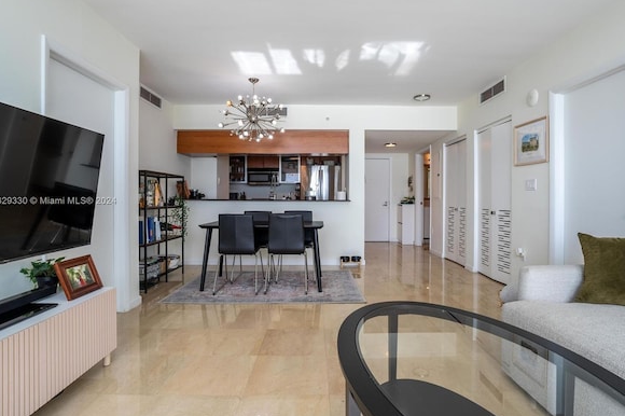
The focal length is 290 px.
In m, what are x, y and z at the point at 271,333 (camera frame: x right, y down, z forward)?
(-0.31, 0.96, 2.27)

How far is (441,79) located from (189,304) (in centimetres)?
374

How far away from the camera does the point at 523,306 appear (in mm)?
1517

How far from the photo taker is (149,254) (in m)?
3.93

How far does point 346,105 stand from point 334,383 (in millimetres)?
3839

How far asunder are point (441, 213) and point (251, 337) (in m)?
4.07

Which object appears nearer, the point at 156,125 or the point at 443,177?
the point at 156,125

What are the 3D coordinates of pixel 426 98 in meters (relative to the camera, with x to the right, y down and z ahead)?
(1.63, -1.57, 4.07)

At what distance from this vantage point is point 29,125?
1426 millimetres

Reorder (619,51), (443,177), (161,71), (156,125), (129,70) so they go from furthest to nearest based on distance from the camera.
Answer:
(443,177)
(156,125)
(161,71)
(129,70)
(619,51)

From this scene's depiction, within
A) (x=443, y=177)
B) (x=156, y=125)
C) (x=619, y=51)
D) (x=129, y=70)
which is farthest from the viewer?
(x=443, y=177)

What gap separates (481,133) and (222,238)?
11.9 ft

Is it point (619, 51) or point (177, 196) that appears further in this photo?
point (177, 196)

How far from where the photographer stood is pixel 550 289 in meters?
1.60

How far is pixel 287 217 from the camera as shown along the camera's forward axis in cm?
320

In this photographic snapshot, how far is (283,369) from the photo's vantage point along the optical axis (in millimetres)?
1786

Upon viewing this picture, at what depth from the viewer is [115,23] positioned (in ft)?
7.98

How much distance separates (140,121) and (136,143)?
1.13m

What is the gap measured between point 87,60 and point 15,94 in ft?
2.34

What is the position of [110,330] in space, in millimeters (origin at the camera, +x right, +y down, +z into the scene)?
(-1212, 734, 1819)

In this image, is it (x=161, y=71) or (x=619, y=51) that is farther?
(x=161, y=71)

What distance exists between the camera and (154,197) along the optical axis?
3582 millimetres

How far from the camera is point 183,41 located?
105 inches
